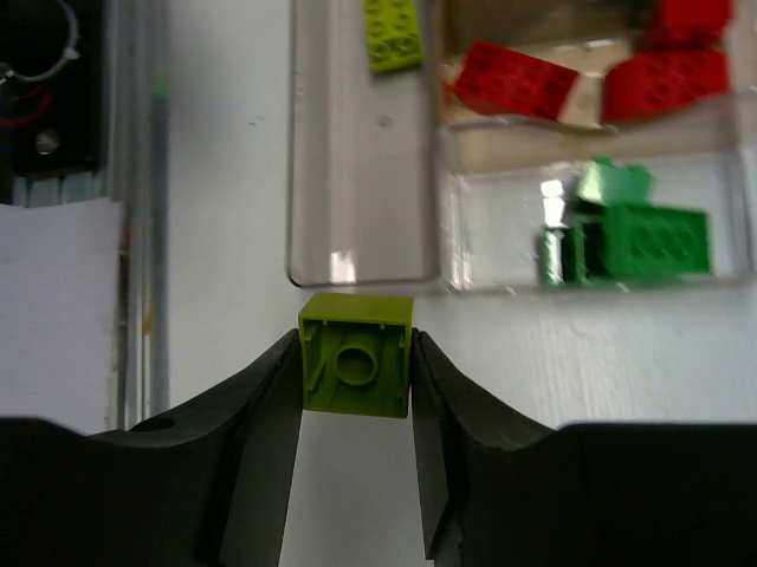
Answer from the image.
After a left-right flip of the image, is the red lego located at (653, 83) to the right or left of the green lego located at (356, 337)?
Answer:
left
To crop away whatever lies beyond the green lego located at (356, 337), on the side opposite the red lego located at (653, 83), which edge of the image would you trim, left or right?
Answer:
left
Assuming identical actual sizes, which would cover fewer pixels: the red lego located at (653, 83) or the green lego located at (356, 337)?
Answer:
the red lego
